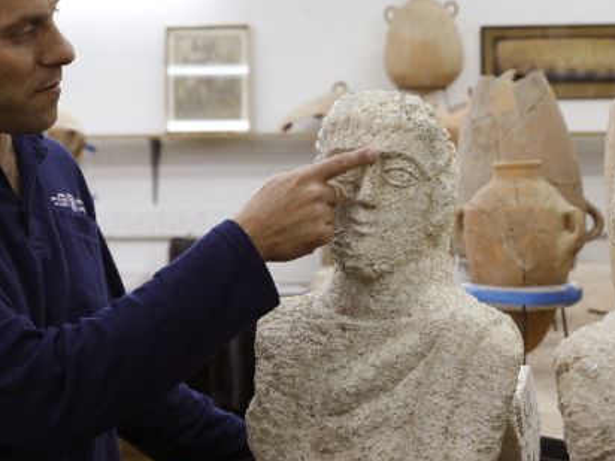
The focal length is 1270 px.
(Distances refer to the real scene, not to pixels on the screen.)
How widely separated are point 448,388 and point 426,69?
5295mm

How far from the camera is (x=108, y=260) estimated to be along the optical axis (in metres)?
2.57

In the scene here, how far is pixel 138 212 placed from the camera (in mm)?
8057

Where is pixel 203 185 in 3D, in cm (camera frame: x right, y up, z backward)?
(-66, 28, -804)

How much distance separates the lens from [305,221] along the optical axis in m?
2.03

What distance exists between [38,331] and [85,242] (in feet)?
1.52

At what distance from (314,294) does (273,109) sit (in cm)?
545

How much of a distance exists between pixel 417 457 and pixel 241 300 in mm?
616

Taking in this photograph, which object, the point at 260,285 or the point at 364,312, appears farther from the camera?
the point at 364,312

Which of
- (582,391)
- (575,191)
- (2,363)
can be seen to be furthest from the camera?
(575,191)

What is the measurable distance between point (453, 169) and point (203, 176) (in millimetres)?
5708

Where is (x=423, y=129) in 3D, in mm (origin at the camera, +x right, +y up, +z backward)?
(217, 190, -2367)

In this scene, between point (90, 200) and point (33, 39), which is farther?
point (90, 200)

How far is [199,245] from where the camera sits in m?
1.97

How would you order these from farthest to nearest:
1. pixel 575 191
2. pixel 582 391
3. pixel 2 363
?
1. pixel 575 191
2. pixel 582 391
3. pixel 2 363

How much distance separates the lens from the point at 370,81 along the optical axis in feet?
26.0

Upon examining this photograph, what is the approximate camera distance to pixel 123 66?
794cm

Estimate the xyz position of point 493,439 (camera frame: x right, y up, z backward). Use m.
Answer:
(0.34, -0.38, -2.30)

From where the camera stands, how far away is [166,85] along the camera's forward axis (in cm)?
780

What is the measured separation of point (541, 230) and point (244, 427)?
85.6 inches

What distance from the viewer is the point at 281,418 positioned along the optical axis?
2413 millimetres

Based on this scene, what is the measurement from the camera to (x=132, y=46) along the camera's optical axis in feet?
26.0

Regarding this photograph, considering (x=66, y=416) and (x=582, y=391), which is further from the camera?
(x=582, y=391)
